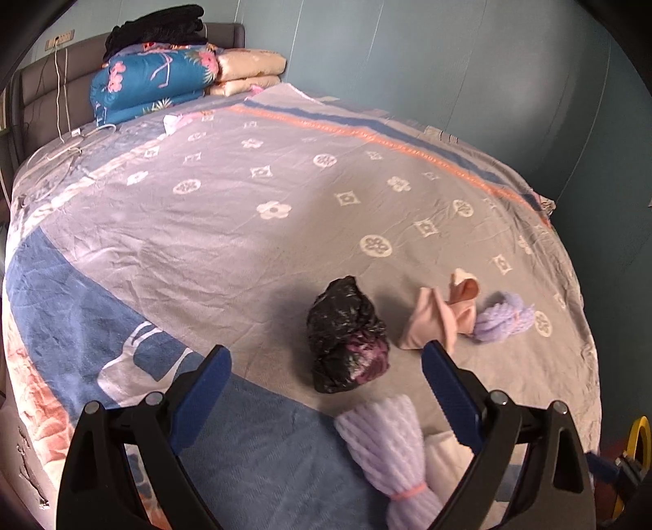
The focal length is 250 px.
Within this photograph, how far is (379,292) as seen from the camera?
0.267 metres

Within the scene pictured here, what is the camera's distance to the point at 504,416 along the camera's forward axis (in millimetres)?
53

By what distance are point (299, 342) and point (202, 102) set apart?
4.174 feet

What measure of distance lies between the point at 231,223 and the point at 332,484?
301 millimetres

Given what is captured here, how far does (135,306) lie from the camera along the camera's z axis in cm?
18.8

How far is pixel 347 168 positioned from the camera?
44.5cm

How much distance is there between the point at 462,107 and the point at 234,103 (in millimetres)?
1247

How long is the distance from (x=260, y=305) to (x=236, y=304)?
22 millimetres

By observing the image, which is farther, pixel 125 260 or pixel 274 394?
pixel 125 260

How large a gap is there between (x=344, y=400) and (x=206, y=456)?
0.115 m

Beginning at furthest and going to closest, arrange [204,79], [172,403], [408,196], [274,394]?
[204,79], [408,196], [274,394], [172,403]

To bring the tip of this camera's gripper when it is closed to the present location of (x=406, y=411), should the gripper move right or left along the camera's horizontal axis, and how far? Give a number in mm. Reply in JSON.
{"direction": "right", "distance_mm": 51}

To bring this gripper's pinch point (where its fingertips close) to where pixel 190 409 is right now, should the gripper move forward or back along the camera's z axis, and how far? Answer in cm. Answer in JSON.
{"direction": "back", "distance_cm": 6.3}

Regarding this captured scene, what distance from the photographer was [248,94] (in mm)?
1097

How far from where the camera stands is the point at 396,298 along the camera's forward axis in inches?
10.46

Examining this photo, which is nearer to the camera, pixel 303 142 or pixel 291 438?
pixel 291 438

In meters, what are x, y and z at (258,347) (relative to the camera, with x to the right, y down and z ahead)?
(-0.057, 0.059, 0.200)

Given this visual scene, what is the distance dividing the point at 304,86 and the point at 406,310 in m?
1.835

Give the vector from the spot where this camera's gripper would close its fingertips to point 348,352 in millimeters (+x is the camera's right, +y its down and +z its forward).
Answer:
(15, 17, 38)

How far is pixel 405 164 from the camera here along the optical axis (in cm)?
49.9

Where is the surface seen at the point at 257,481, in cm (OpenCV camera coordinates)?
(-4.6, 13.7, 12.2)

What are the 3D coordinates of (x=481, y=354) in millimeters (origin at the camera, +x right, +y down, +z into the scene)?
(171, 86, 228)

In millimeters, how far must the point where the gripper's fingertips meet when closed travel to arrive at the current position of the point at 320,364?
52

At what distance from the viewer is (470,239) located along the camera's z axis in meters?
0.363

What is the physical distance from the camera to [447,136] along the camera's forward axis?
110.9cm

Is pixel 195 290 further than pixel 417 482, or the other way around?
pixel 195 290

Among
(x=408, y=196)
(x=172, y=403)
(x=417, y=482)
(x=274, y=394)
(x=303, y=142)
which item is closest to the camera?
(x=172, y=403)
